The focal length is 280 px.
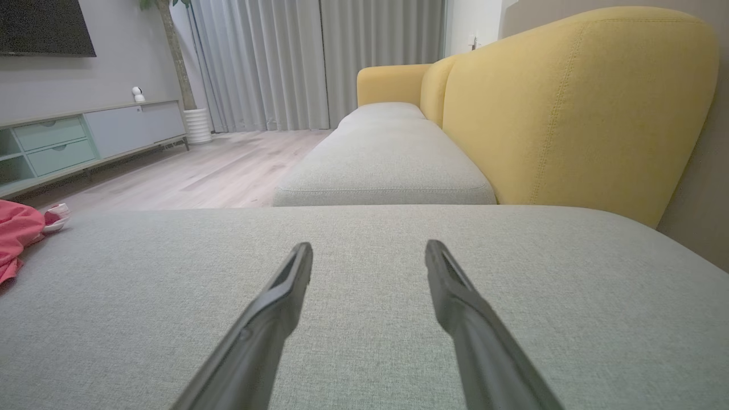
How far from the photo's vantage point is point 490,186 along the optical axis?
0.680m

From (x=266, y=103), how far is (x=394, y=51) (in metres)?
1.762

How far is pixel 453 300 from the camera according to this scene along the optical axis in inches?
3.19

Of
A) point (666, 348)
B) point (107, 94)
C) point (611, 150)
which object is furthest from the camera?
point (107, 94)

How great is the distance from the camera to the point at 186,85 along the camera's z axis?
309.5 cm

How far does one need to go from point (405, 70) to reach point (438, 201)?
7.919ft

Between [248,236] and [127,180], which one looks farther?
[127,180]

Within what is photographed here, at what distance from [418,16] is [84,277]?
3.873 m

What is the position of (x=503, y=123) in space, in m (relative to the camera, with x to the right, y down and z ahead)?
(0.338, -0.253, 0.679)

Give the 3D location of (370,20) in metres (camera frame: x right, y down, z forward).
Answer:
(0.065, -2.395, 3.189)

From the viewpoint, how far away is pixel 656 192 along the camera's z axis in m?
0.535

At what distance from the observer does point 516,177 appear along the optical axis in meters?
0.618

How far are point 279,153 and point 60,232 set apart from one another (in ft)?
7.406

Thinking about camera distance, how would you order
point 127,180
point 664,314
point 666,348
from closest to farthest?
point 666,348 < point 664,314 < point 127,180

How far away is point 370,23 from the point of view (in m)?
3.205

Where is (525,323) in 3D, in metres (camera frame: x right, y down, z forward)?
(0.133, 0.079, 0.230)

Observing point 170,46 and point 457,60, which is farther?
point 170,46

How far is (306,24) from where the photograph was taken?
3.235m

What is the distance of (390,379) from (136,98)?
356.0cm

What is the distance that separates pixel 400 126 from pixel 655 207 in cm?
91.3

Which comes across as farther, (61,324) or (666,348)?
(61,324)

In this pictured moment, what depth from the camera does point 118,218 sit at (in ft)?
1.577

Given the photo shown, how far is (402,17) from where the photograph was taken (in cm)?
315.8
